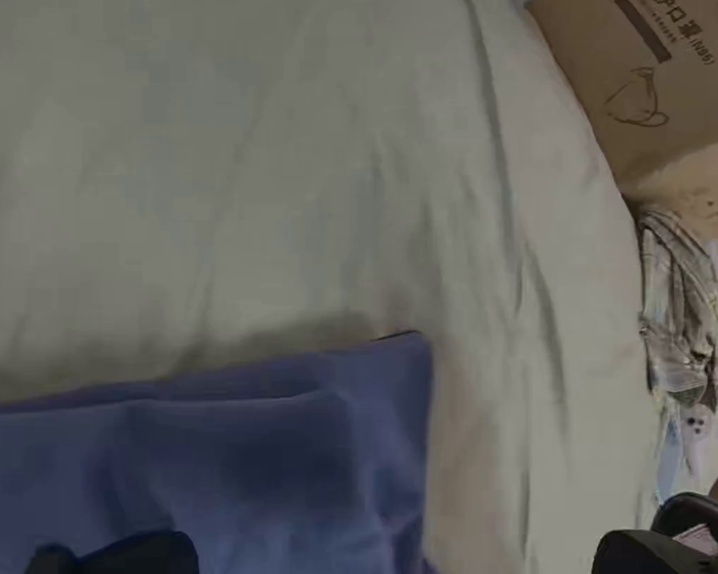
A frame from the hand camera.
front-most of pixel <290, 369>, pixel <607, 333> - pixel <290, 369>
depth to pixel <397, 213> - 24.3 centimeters
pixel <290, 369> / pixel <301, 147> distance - 12.8 centimeters
